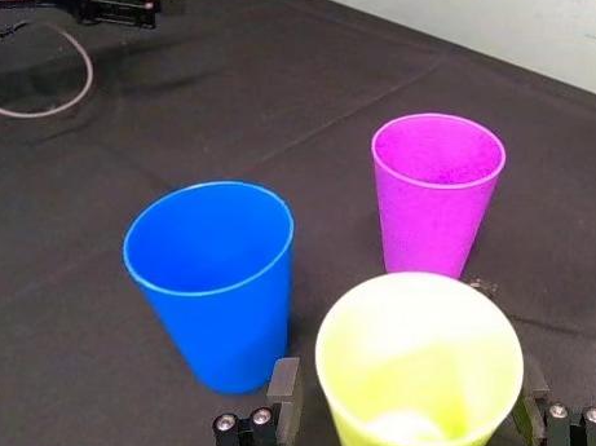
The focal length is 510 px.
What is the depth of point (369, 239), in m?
0.314
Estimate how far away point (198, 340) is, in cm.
19.3
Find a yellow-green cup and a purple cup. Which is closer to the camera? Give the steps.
Yellow-green cup: at (419, 378), depth: about 18.8 cm
Purple cup: at (435, 190), depth: about 22.5 cm
Compare the depths: 18.8 < 22.5
Closer: yellow-green cup
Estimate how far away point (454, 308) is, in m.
0.173
